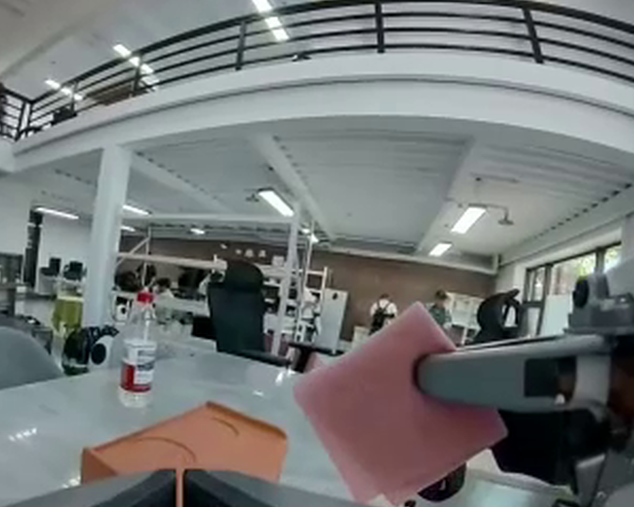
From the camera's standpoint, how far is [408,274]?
20.811 ft

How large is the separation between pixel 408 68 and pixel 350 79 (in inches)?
16.67

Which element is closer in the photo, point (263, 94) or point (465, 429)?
point (465, 429)

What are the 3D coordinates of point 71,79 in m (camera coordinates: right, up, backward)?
(-3.101, 2.681, -3.448)

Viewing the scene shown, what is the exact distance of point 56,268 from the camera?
3734mm

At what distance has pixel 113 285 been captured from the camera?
2.898 meters

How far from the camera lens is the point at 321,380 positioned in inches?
8.11

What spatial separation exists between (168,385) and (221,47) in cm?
352.8

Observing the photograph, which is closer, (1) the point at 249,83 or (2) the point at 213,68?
(1) the point at 249,83

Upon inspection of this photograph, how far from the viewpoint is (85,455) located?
0.709 feet

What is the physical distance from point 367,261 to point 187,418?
6145 mm

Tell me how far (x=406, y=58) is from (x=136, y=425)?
2.819 m

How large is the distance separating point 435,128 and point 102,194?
121.76 inches

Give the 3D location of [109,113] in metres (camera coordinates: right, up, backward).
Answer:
(-2.057, 1.638, -2.908)

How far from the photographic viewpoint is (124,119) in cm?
293.1

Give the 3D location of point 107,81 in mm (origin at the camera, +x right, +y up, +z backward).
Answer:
(-2439, 2394, -3412)

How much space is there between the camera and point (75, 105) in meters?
3.372

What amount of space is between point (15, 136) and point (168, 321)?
12.149 ft

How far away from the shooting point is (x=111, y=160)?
291.7cm

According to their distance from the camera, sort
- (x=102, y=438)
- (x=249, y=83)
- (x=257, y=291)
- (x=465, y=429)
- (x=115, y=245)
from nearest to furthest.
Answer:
1. (x=465, y=429)
2. (x=102, y=438)
3. (x=257, y=291)
4. (x=249, y=83)
5. (x=115, y=245)

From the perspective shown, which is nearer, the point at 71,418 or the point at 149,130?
the point at 71,418

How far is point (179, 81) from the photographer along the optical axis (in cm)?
312.5

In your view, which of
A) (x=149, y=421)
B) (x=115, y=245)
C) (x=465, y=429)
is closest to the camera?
(x=465, y=429)
